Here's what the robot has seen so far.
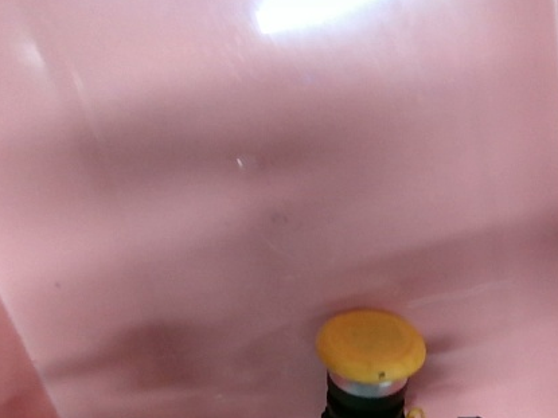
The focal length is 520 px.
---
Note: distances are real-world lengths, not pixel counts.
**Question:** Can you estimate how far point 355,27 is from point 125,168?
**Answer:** Roughly 9.4 cm.

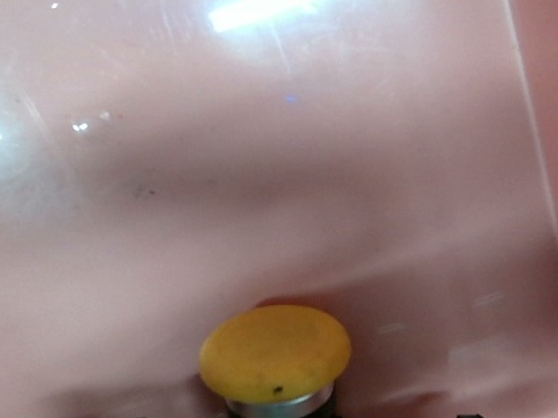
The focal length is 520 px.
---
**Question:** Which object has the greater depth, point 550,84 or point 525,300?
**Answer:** Point 525,300.

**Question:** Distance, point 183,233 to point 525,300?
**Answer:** Roughly 10.4 cm.

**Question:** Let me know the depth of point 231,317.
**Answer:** Roughly 15.9 cm.

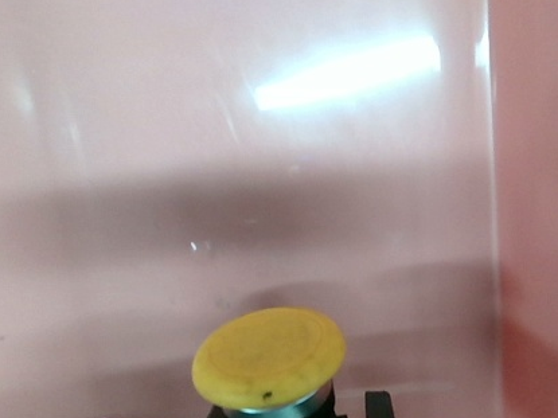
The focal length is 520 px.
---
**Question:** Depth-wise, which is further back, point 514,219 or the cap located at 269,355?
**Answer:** Point 514,219.

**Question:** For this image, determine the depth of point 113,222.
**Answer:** Roughly 20.3 cm.

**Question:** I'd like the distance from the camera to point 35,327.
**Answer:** Roughly 21.3 cm.

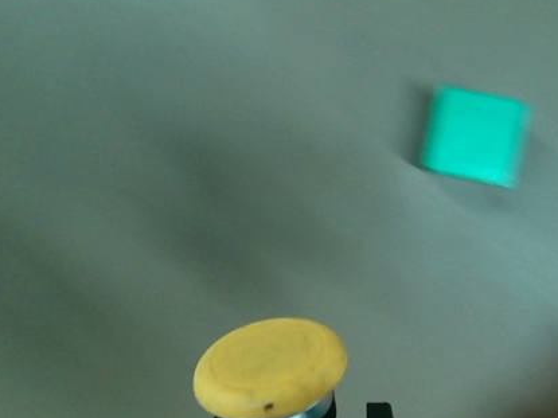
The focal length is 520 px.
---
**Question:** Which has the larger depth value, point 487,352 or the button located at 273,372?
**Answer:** Point 487,352.

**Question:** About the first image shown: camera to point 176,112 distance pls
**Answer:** Roughly 18.7 cm.

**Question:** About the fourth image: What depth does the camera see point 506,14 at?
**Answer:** Roughly 33.3 cm.

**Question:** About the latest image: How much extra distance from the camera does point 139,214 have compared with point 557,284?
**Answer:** Roughly 5.5 cm.

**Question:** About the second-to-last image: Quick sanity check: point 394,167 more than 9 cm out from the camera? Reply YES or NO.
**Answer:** YES.

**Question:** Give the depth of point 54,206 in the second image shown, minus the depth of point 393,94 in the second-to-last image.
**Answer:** -3.1 cm.

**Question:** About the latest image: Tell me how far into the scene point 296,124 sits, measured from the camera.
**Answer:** Roughly 36.5 cm.

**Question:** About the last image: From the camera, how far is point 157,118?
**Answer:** Roughly 38.4 cm.

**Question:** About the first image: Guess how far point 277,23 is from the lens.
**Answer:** Roughly 17.5 cm.

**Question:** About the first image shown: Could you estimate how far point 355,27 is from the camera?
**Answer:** Roughly 17.3 cm.

